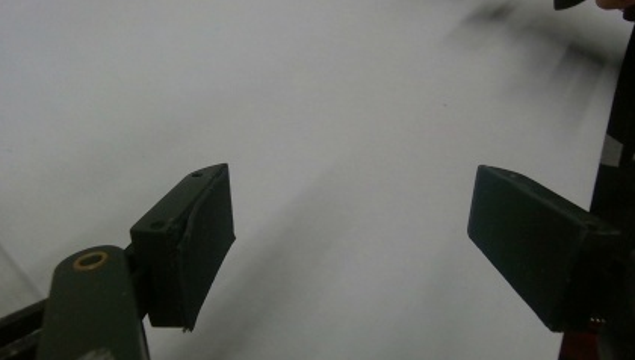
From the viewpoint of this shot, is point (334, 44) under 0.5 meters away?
yes

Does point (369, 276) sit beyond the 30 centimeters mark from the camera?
no

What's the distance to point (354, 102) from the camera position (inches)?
8.3 inches

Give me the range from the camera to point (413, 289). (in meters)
0.155 meters

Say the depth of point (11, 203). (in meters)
0.132 meters

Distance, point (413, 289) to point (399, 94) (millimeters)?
133 millimeters

